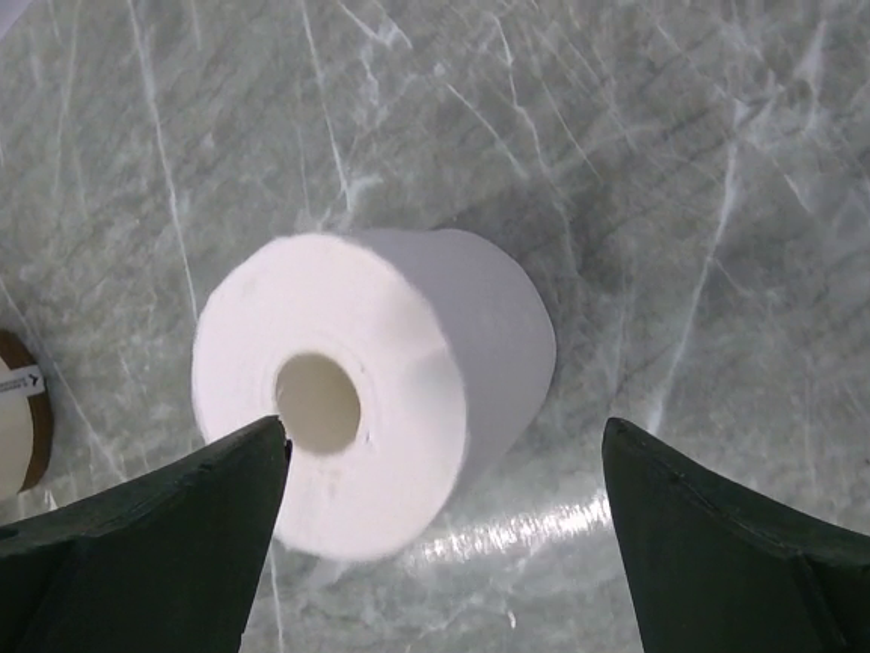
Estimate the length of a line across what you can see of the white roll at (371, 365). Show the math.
Physical span ≈ 9.5 cm
Opposite edges: (277, 240), (459, 483)
Span in pixels = √((459 - 277)² + (483 - 240)²) = 304 px
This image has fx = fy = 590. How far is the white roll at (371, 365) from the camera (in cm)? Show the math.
Depth = focal length × physical span / span in pixels = 590 × 9.5 / 304 = 18.4 cm
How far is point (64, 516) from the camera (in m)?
0.084
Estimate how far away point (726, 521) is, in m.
0.081
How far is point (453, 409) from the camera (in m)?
0.175
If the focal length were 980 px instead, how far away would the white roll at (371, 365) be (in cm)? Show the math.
Depth = focal length × physical span / span in pixels = 980 × 9.5 / 304 = 30.6 cm
